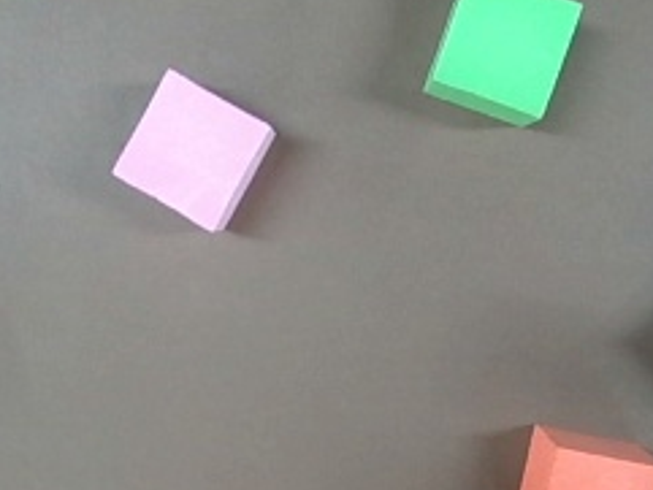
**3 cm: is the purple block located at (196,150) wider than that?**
Yes

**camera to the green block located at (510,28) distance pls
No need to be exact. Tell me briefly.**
Roughly 53 cm.

